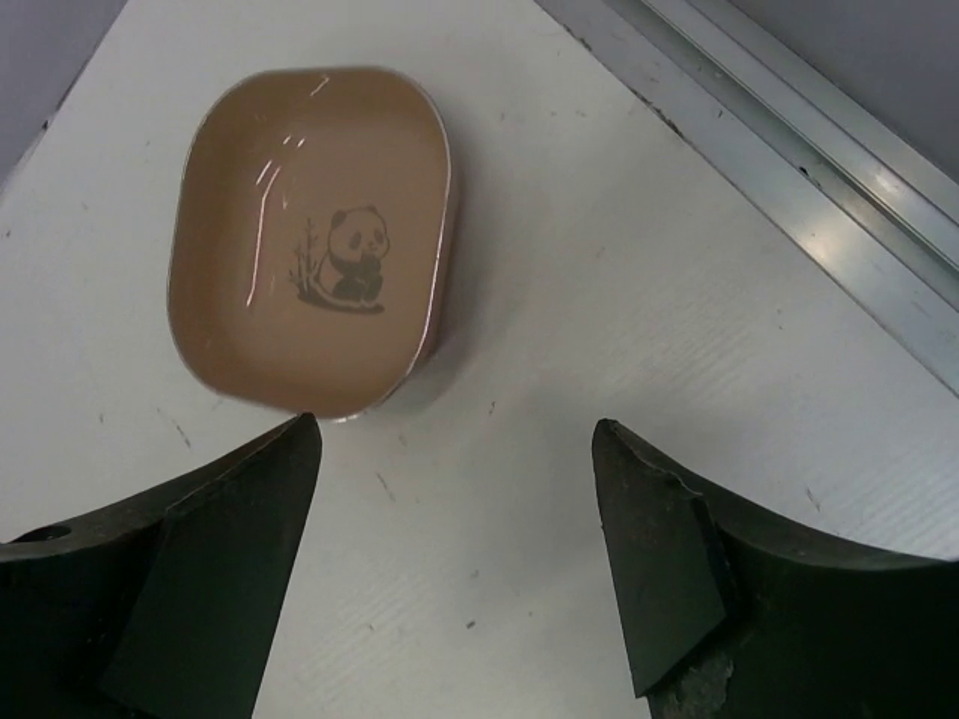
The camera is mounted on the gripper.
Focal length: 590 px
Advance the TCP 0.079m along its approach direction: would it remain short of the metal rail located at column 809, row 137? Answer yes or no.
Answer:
yes
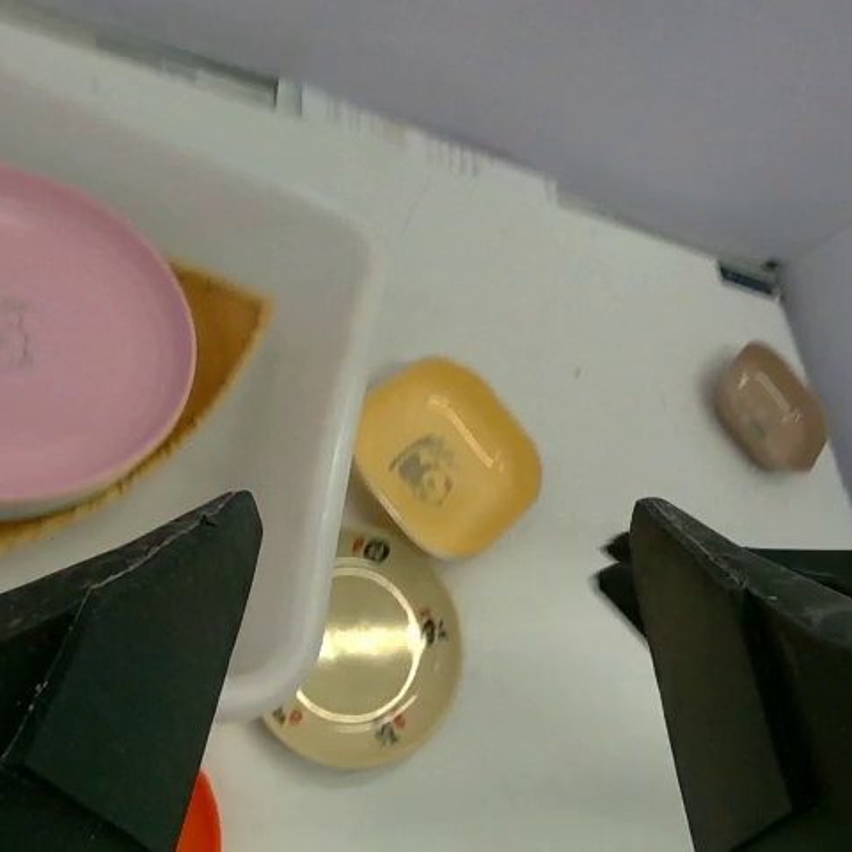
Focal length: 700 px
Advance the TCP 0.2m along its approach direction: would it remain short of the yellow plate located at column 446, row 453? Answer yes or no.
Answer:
yes
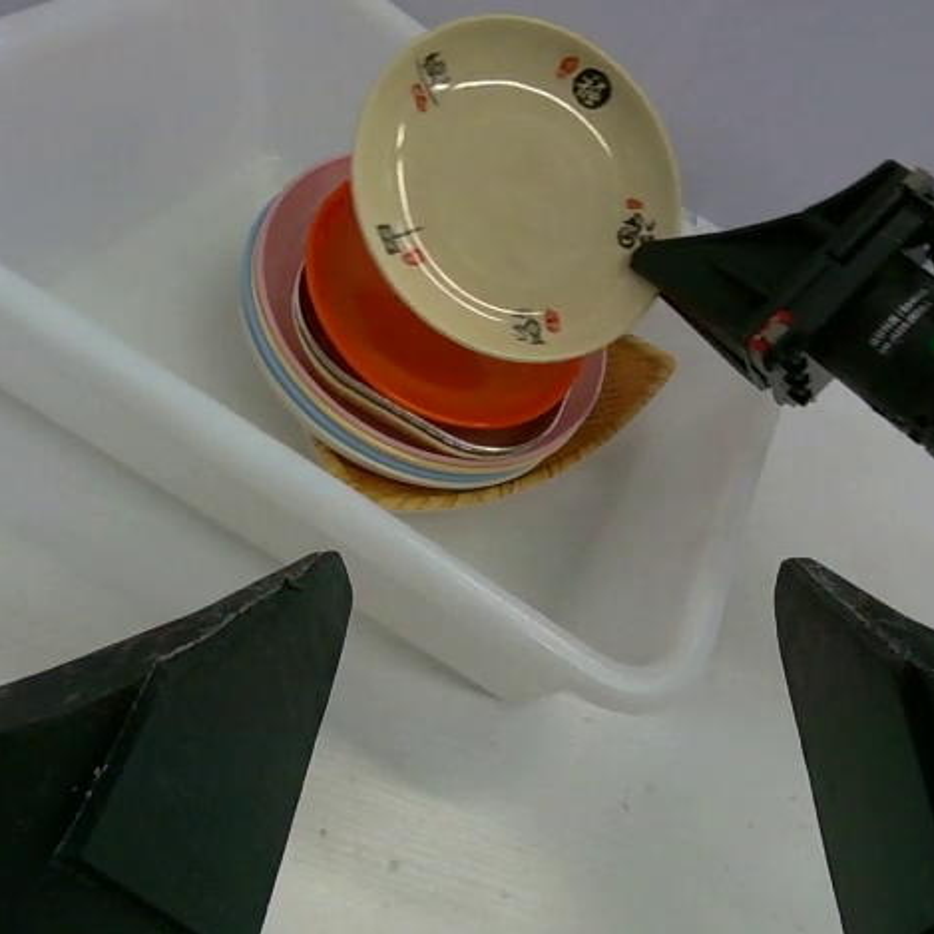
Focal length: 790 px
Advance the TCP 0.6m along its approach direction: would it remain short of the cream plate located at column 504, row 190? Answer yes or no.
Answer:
no
